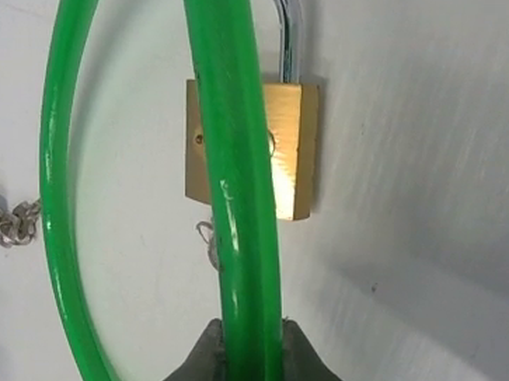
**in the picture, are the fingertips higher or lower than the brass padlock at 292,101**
The fingertips are lower in the picture.

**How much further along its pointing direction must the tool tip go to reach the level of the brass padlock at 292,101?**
The brass padlock at 292,101 is 51 mm ahead.

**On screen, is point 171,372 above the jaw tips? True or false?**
False.

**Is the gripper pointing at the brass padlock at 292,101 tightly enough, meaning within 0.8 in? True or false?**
False

